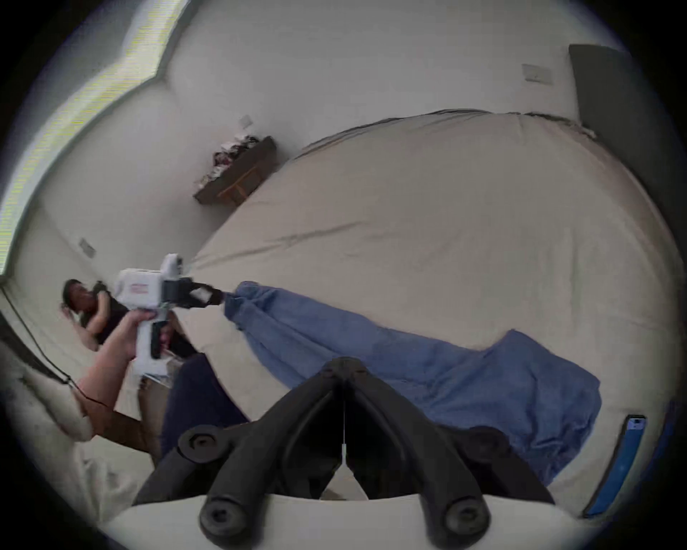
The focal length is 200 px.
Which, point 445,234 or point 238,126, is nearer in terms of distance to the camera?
point 445,234

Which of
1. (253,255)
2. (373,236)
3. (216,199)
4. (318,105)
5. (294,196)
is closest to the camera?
(373,236)

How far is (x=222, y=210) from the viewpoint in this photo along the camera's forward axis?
2.027 m

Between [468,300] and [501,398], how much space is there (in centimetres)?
14.0

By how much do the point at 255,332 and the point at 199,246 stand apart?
2.183 meters

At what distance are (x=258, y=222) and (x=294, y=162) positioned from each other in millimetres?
701

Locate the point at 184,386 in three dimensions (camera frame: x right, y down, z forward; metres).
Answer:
(-0.362, 0.254, 0.324)

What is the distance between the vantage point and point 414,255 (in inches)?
13.40

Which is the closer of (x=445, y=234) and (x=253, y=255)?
(x=445, y=234)

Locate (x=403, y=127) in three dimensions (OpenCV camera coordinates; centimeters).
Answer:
(30.7, -76.2, 83.7)

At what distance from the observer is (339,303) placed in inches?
13.61

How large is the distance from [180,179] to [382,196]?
7.543ft

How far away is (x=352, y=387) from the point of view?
0.266ft

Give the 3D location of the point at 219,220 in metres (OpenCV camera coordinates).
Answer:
(-1.442, -0.640, 2.043)

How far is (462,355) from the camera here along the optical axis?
20.8 centimetres

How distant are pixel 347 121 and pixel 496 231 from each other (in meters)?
1.328

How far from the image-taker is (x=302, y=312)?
0.353 meters

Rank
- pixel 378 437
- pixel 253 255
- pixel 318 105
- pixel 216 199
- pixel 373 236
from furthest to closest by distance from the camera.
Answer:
pixel 216 199
pixel 318 105
pixel 253 255
pixel 373 236
pixel 378 437

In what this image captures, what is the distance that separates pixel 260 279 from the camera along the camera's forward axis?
0.496 metres

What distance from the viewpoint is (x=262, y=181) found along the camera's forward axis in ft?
5.468

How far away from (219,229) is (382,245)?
1036 millimetres

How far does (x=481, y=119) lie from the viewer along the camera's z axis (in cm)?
61.5

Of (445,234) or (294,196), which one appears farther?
(294,196)
